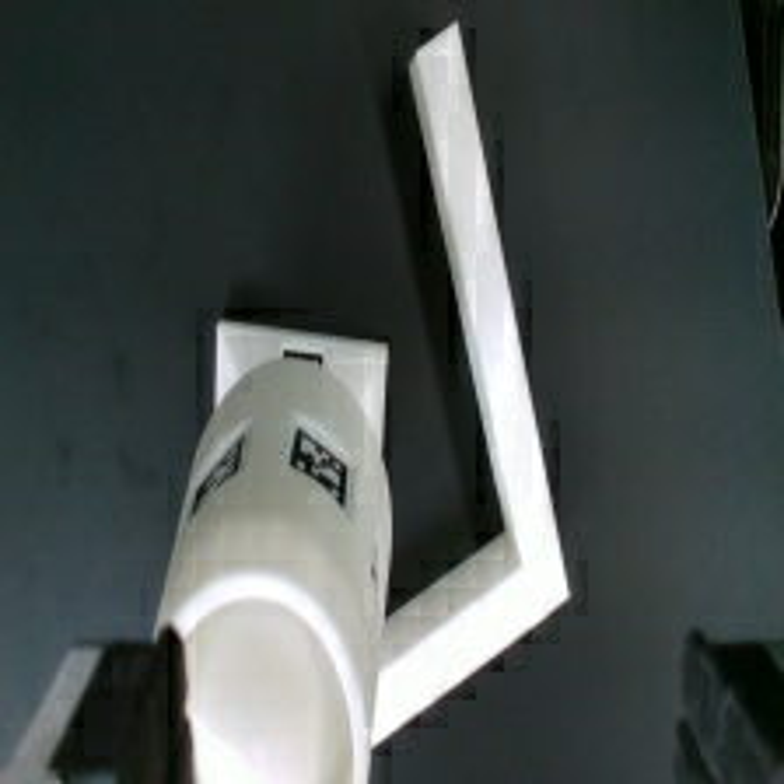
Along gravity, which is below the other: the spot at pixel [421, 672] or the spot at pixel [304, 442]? spot at pixel [421, 672]
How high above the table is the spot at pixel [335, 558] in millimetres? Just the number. 136
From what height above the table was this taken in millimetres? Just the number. 289
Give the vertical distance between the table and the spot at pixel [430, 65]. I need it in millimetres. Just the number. 31
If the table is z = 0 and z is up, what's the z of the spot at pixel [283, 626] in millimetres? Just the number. 148
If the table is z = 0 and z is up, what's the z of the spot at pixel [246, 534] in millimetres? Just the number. 142
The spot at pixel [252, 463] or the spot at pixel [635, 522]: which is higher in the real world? spot at pixel [252, 463]
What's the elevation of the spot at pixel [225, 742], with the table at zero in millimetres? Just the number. 150
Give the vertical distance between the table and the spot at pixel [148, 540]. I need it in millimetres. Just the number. 0
